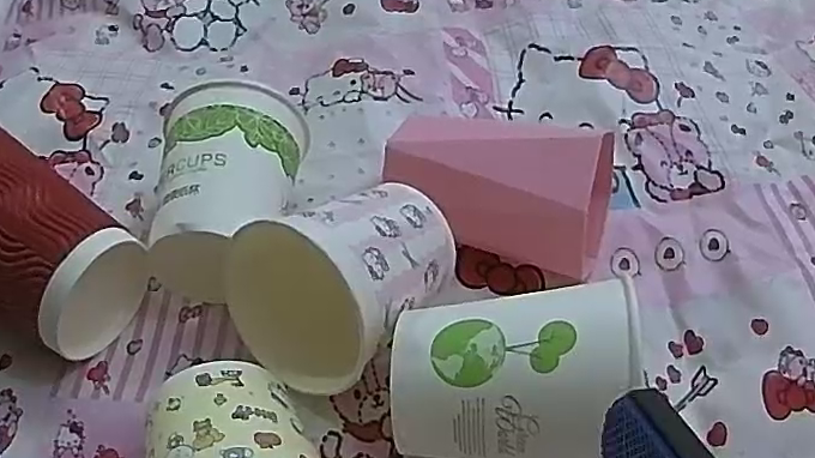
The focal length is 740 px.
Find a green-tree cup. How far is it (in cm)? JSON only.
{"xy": [514, 379], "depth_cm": 21.6}
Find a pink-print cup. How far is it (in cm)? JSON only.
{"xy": [340, 282], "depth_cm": 24.1}
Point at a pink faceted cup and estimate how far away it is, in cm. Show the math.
Location: (508, 194)
Edges: (488, 253), (503, 122)
Span in the image = √((503 − 488)² + (253 − 122)²) = 132 px
True span ≈ 5.6 cm
Distance = focal length × true span ÷ span in the image = 740 × 5.6 ÷ 132 = 31.4 cm
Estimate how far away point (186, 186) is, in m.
0.303
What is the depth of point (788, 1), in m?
0.427
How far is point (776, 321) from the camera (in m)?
0.259
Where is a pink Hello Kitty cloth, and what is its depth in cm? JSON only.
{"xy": [808, 230], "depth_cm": 28.6}
